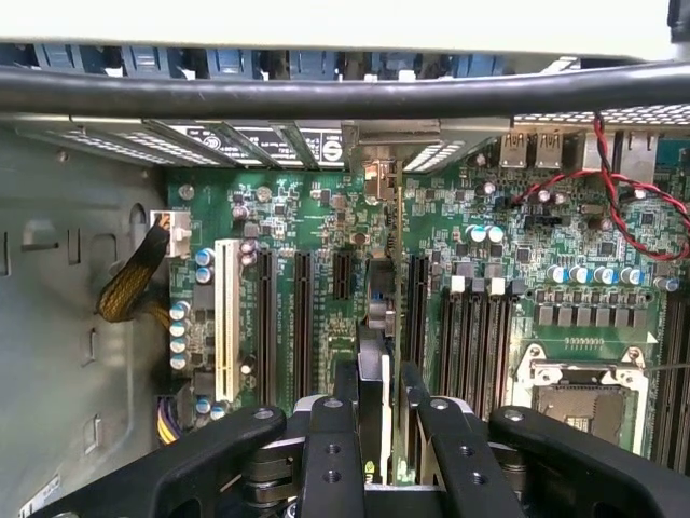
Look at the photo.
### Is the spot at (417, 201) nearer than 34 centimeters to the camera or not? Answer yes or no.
Yes

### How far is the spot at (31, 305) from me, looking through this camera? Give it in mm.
143 millimeters

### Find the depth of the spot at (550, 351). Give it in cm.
23.4 centimeters

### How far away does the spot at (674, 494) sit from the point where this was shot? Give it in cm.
7.3 centimeters

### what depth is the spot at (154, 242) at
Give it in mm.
177 millimeters

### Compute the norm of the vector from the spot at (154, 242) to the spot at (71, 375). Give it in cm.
6.1 centimeters

